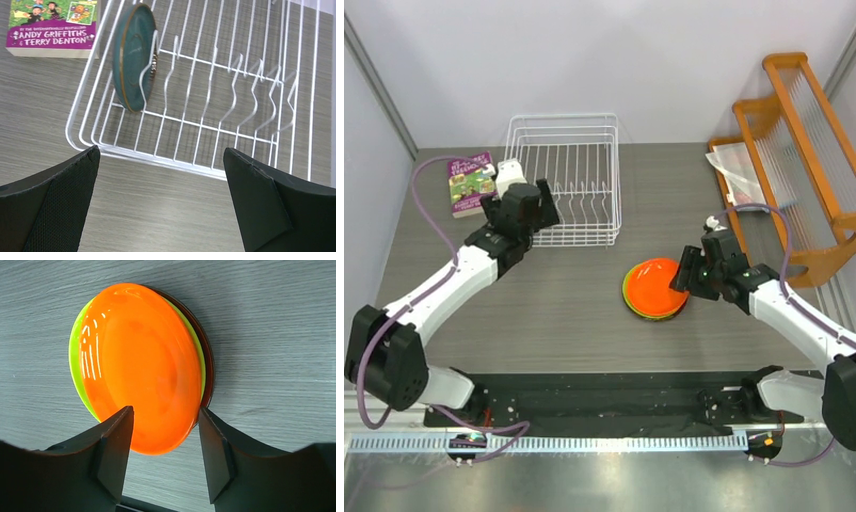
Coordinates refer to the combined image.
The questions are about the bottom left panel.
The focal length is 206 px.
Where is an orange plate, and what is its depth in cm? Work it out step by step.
Position in the image: (142, 360)
Edges: (122, 283), (158, 454)
Apparent size = √((158 − 122)² + (454 − 283)²) = 175 px
Actual size ≈ 14.6 cm
Distance from the camera = focal length × actual size / apparent size = 206 × 14.6 / 175 = 17.2 cm
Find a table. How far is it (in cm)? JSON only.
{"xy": [273, 338], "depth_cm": 16.6}
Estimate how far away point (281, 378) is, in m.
0.173
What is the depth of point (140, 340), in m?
0.180
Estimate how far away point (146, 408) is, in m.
0.189
